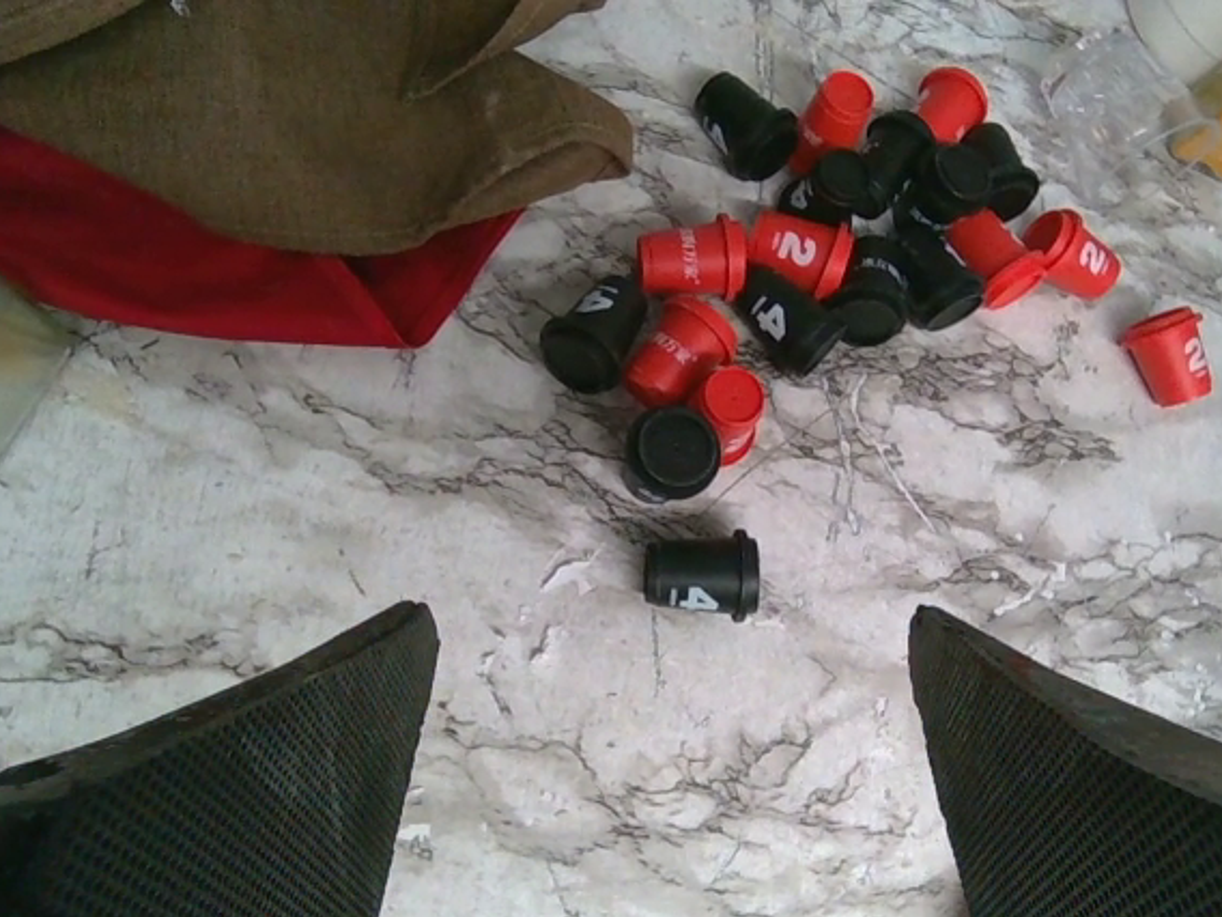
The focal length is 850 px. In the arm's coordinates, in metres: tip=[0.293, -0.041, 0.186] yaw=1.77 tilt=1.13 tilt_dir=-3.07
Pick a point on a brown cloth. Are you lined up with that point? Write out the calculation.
Brown cloth: pixel (336, 128)
Spot straight below the gripper: (535, 676)
Error right in the image ≈ -0.084 m
Error up in the image ≈ 0.200 m
Image right, in the arm's axes = (cos(yaw), sin(yaw)) = (cos(1.77), sin(1.77)) = (-0.198, 0.980)
Image up, in the arm's axes = (-sin(yaw), cos(yaw)) = (-0.980, -0.198)
Move = error right * image right + error up * image up = -0.084 * (-0.198, 0.980) + 0.200 * (-0.980, -0.198) = (-0.179, -0.122) m
New position = tip + move = (0.293, -0.041) + (-0.179, -0.122) = (0.114, -0.163) m
Length of the move = sqrt((-0.179)^2 + (-0.122)^2) = 0.217 m
Lined up (within 0.02 m)? 0.217 >= 0.02, so no
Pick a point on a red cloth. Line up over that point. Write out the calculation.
Red cloth: pixel (91, 246)
Spot straight below the gripper: (535, 676)
Error right in the image ≈ -0.161 m
Error up in the image ≈ 0.144 m
Image right, in the arm's axes = (cos(yaw), sin(yaw)) = (cos(1.77), sin(1.77)) = (-0.198, 0.980)
Image up, in the arm's axes = (-sin(yaw), cos(yaw)) = (-0.980, -0.198)
Move = error right * image right + error up * image up = -0.161 * (-0.198, 0.980) + 0.144 * (-0.980, -0.198) = (-0.109, -0.186) m
New position = tip + move = (0.293, -0.041) + (-0.109, -0.186) = (0.184, -0.227) m
Length of the move = sqrt((-0.109)^2 + (-0.186)^2) = 0.216 m
Lined up before the move (within 0.02 m)? 0.216 >= 0.02, so no
